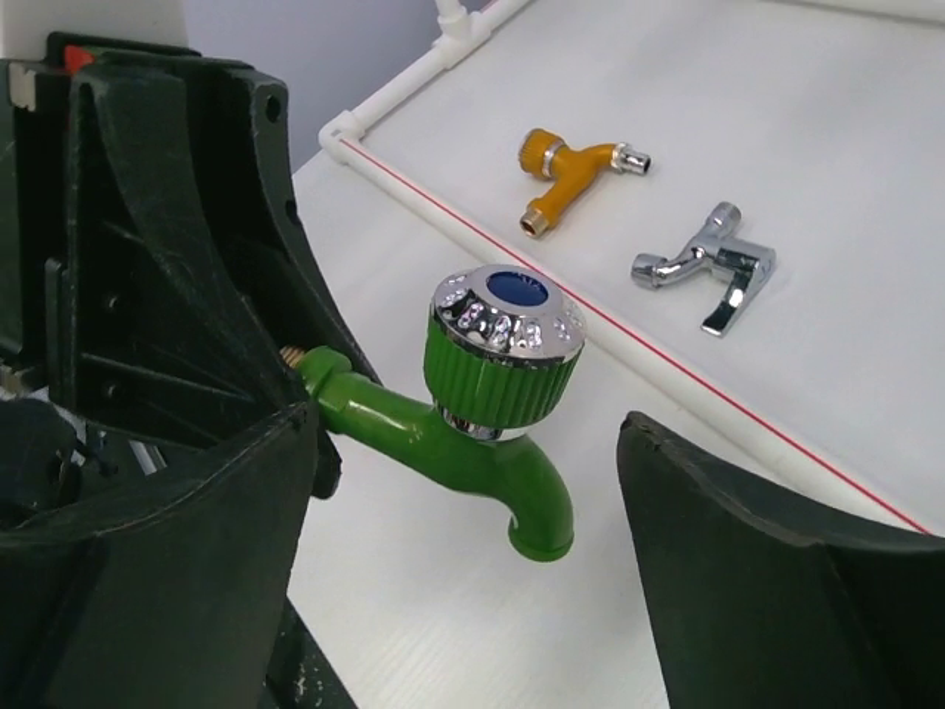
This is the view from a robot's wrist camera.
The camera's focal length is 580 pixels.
Imagine looking back at the camera from the far side of the scene. Would the silver faucet at (736, 259) be on your left or right compared to the orange-gold faucet at (547, 155)?
(A) left (B) right
-> (A)
For a grab at the centre of this view, which way would the grab be too far relative to the silver faucet at (736, 259), left or right?
(A) right (B) left
-> (B)
Advising a photographer using on-camera flash on two matching objects: which risks being overexposed, the orange-gold faucet at (547, 155) or the green faucet at (504, 331)?
(A) the green faucet (B) the orange-gold faucet
-> (A)
To bring the camera into contact with one of the green faucet at (504, 331) or the orange-gold faucet at (547, 155), which needs less travel?
(A) the orange-gold faucet (B) the green faucet
-> (B)
If the photo is trimmed a little at a time from the top, which of the green faucet at (504, 331) or the orange-gold faucet at (547, 155) gets cut off first?
(A) the orange-gold faucet (B) the green faucet
-> (A)
If fog creeps into the image from the bottom edge, which of the green faucet at (504, 331) or the orange-gold faucet at (547, 155) is swallowed first?
(A) the orange-gold faucet (B) the green faucet
-> (B)
